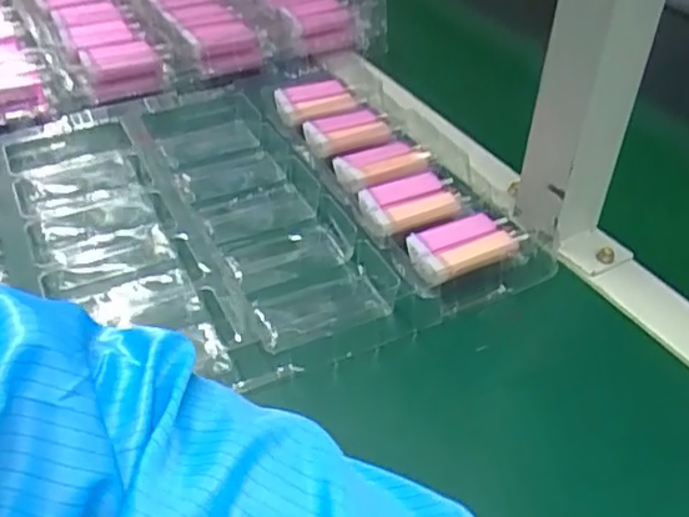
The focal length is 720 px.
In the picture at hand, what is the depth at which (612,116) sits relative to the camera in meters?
0.422

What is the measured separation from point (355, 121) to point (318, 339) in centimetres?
23.4

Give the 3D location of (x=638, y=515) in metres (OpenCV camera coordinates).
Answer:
(0.137, 0.119, 0.334)

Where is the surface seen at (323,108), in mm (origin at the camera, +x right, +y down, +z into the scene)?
(-17, -123, 590)

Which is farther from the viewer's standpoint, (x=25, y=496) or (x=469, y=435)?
(x=469, y=435)

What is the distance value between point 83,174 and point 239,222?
136 mm

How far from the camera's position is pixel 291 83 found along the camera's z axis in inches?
24.10

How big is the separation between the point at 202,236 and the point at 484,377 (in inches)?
7.69

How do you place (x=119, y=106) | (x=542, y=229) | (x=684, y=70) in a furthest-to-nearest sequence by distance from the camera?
(x=119, y=106), (x=684, y=70), (x=542, y=229)

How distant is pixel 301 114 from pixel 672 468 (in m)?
0.366

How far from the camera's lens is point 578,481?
351 mm

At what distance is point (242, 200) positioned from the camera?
51.1cm

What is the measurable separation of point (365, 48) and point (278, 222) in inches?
12.10

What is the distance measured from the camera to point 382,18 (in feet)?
2.328

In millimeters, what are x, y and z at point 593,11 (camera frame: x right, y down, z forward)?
(135, -134, 390)

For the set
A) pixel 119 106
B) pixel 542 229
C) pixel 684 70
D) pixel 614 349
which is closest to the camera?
pixel 614 349

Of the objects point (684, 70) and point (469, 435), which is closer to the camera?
point (469, 435)

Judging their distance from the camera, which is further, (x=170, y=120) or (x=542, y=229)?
(x=170, y=120)

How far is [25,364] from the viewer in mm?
218

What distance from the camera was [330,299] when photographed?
430 millimetres

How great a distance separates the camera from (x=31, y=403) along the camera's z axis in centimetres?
21.9

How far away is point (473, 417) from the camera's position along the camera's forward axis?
1.233 feet

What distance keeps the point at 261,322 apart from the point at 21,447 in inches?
7.86
